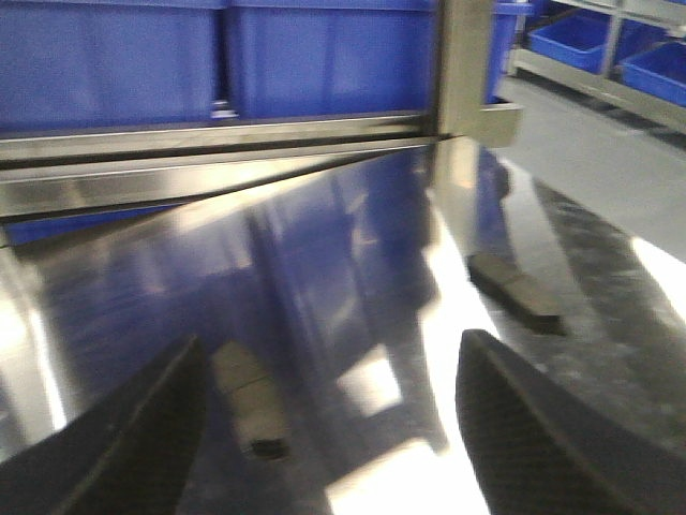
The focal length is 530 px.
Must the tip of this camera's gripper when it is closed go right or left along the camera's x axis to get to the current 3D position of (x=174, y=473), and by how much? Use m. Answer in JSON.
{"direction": "left", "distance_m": 0.030}

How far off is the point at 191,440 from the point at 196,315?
0.380 metres

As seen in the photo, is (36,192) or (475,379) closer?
(475,379)

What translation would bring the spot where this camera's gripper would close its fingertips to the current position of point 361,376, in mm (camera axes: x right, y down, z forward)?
(22, 79, 290)

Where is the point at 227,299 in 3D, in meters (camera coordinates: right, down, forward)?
(-0.097, 0.061, 0.494)

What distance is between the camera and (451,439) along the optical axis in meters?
0.362

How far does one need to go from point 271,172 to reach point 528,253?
0.329 metres

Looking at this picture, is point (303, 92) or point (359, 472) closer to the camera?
point (359, 472)

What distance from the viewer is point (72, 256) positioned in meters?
0.561

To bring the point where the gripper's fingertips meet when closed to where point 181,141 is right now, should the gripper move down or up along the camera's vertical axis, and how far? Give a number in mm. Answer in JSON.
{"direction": "up", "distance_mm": 144}

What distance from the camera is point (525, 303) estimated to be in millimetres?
474

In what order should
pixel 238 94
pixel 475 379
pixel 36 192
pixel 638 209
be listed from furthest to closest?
pixel 638 209 > pixel 238 94 > pixel 36 192 > pixel 475 379

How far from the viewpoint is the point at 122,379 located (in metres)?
0.418

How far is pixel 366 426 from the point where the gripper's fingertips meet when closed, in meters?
0.274

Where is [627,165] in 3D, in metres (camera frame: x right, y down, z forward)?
(1.269, -0.297, 2.302)

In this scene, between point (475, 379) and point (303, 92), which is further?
point (303, 92)

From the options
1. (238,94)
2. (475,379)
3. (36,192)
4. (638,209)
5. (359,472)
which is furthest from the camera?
(638,209)

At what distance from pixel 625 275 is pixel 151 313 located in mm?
442

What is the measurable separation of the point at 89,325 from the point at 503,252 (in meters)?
0.398

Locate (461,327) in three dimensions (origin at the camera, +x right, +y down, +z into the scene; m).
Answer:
(0.110, 0.079, 0.453)

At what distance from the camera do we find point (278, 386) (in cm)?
40.4

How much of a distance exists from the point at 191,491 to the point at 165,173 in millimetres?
382

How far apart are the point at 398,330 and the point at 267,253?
172 millimetres

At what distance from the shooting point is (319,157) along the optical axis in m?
0.707

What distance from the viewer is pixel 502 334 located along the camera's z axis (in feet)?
1.457

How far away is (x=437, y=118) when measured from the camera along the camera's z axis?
0.795 metres

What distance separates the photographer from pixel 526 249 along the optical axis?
21.35 inches
